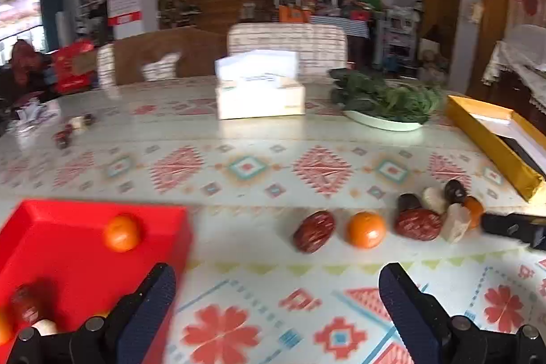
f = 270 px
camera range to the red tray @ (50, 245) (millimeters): 216
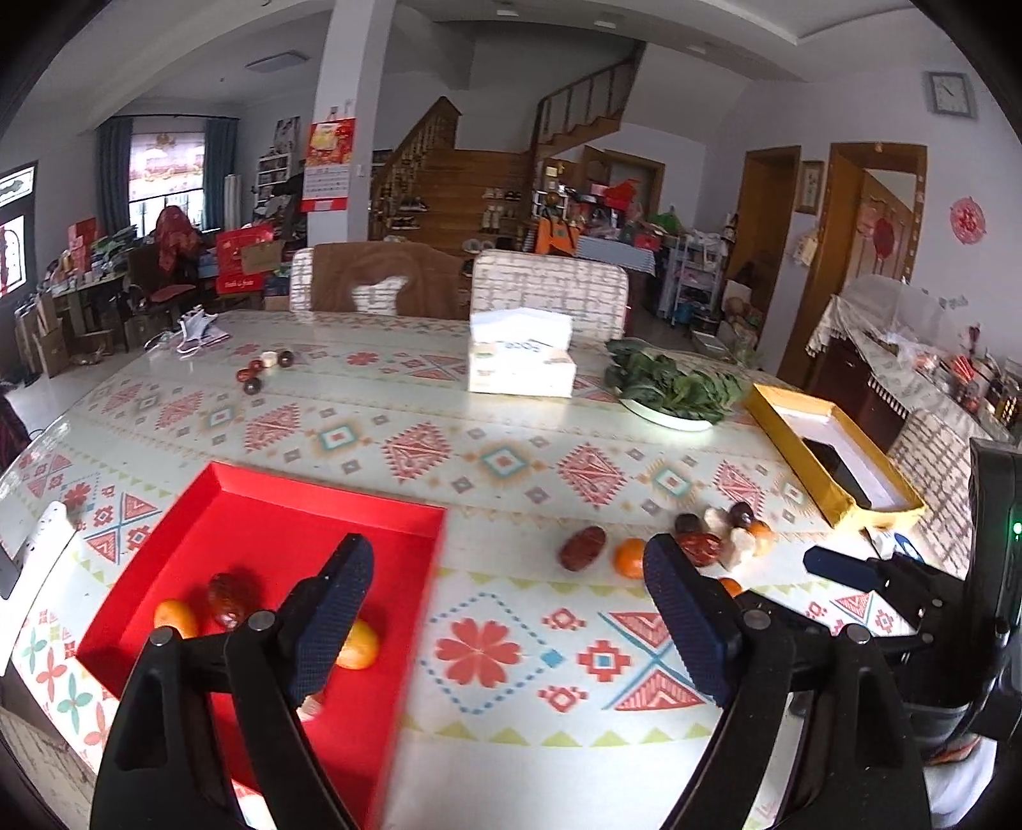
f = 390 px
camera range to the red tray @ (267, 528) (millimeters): 279
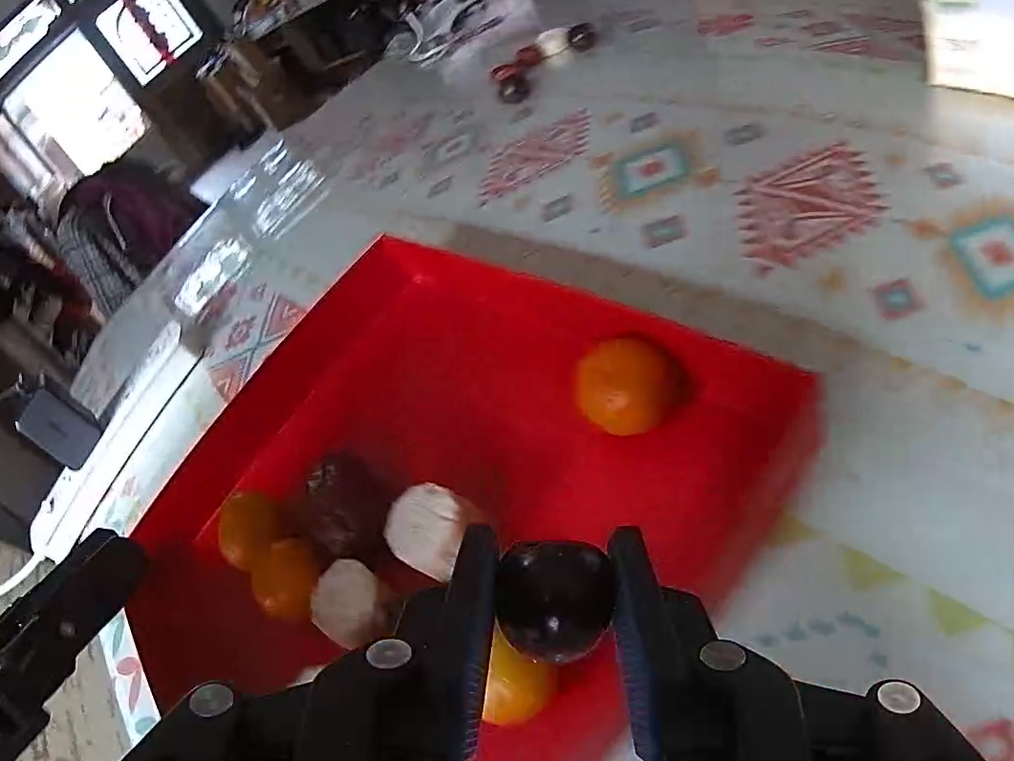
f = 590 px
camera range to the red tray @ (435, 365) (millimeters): 266
